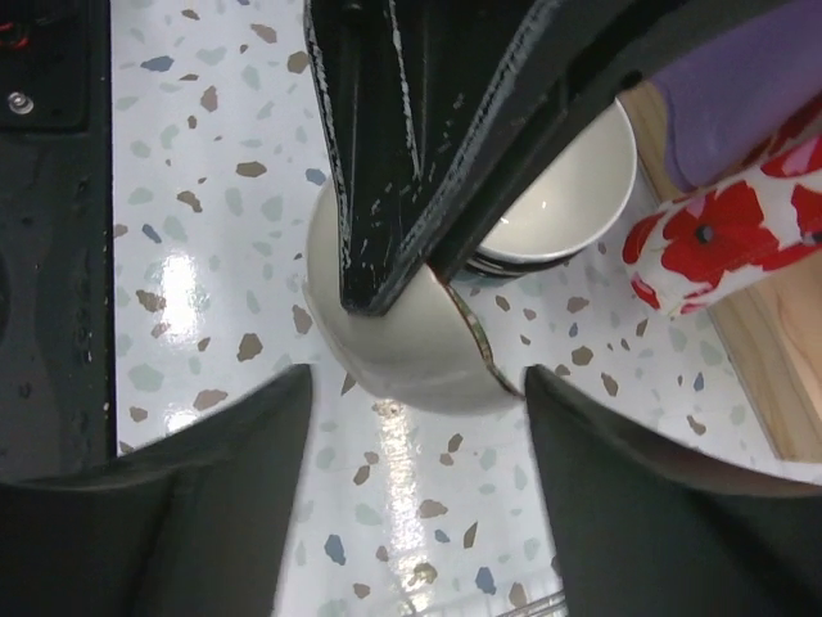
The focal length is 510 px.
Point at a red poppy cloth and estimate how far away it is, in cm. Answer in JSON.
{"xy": [709, 243], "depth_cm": 25.2}
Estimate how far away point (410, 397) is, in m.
0.152
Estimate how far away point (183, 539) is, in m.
0.072
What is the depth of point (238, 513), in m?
0.092
